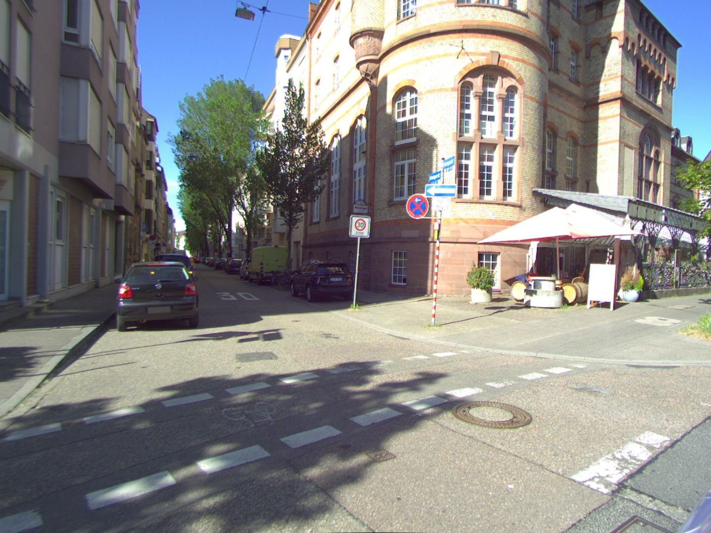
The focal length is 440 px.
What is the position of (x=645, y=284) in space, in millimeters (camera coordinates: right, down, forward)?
(11351, 672, 16679)

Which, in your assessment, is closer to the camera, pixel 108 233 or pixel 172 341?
pixel 172 341

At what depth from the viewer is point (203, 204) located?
66005mm

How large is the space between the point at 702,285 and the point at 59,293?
27.0 metres

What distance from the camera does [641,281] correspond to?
48.5 ft

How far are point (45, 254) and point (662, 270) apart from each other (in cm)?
2173

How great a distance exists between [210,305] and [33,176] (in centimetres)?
573

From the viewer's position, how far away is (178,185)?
34.9 m

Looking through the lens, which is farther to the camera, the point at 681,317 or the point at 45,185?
the point at 45,185

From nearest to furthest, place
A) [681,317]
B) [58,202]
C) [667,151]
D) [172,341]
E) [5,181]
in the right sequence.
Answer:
1. [172,341]
2. [5,181]
3. [681,317]
4. [58,202]
5. [667,151]

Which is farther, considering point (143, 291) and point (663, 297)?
point (663, 297)

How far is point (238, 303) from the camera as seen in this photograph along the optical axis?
15720mm

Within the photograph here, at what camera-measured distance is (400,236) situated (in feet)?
62.5

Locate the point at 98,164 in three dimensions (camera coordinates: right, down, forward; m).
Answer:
(-8.75, -3.37, 15.51)

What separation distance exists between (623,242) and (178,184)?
3090 centimetres

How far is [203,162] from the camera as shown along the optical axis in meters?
38.5

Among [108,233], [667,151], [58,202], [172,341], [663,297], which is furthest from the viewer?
[667,151]

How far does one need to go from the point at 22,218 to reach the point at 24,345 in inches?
208

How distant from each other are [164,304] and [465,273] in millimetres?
11911

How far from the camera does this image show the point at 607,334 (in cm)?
925

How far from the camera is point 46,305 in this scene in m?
11.8

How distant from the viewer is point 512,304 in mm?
14209

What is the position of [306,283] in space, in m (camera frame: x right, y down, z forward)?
(-1.91, 0.63, 17.54)
